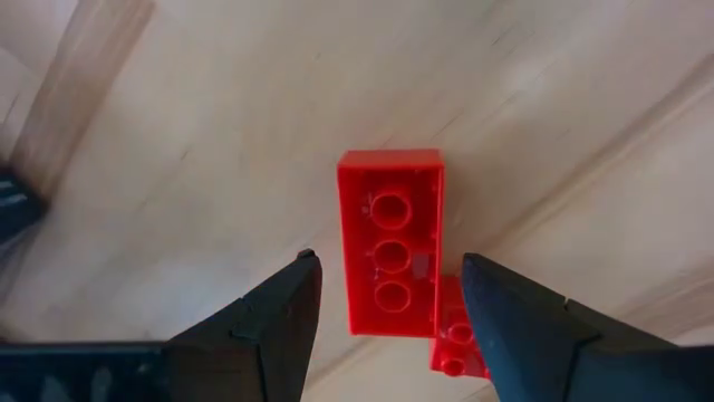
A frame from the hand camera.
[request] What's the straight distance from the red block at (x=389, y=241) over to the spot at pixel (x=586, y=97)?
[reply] 7.8 cm
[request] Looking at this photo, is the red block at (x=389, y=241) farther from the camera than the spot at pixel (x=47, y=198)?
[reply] no
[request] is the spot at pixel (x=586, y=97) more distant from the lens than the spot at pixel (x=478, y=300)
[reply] yes
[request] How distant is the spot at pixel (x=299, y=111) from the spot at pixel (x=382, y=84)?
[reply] 3.0 cm
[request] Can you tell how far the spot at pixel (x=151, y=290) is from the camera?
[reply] 17.0 cm
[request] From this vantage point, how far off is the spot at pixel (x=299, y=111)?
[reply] 12.8 cm
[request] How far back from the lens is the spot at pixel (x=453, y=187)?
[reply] 13.1 cm
